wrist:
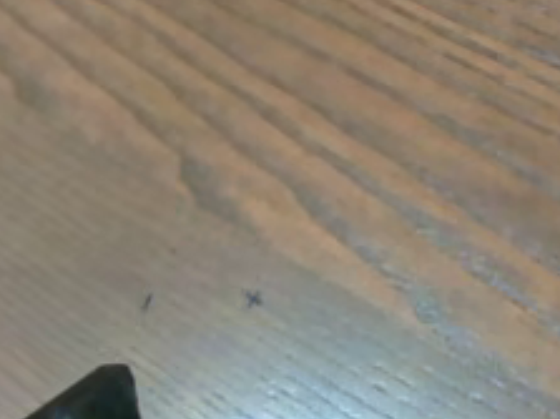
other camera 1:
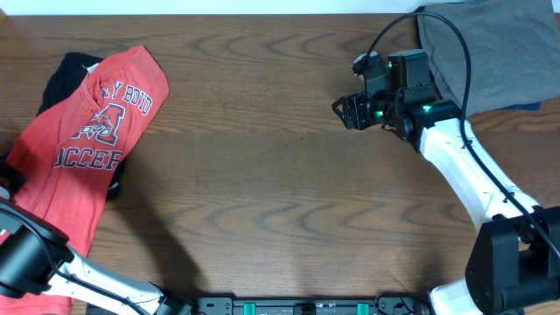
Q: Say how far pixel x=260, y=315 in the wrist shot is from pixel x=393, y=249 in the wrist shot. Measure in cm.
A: 4.8 cm.
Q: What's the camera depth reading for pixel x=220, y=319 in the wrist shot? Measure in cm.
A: 27.3 cm.
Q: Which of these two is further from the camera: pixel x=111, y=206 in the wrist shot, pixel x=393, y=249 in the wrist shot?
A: Pixel x=111, y=206 in the wrist shot.
